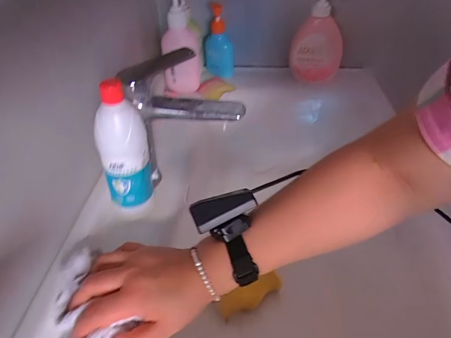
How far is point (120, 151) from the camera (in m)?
0.378
